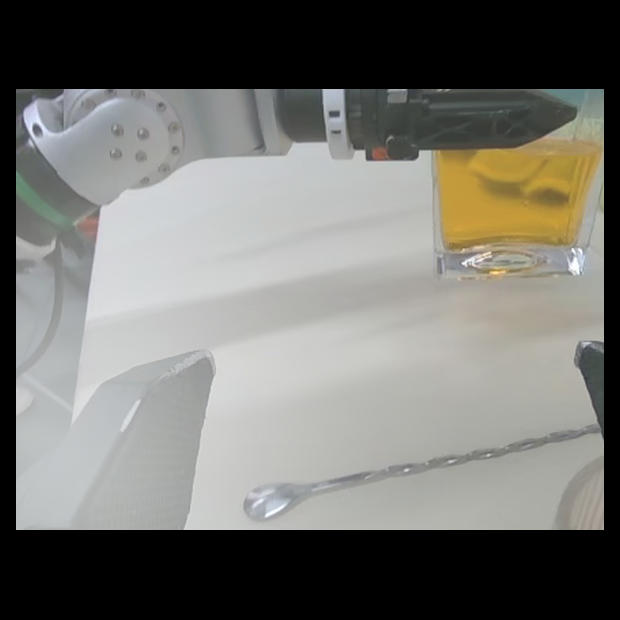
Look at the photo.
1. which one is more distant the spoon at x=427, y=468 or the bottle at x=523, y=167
the bottle
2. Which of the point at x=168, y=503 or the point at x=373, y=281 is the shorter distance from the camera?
the point at x=168, y=503
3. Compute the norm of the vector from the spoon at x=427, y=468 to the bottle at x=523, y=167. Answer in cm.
17.9cm
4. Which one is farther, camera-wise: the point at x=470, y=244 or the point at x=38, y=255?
the point at x=470, y=244
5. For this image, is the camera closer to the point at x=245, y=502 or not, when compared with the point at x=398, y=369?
yes
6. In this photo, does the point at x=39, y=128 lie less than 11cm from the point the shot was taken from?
no
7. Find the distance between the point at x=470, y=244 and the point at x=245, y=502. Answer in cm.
21.9cm
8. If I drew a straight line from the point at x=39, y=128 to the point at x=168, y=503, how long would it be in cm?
25.0cm
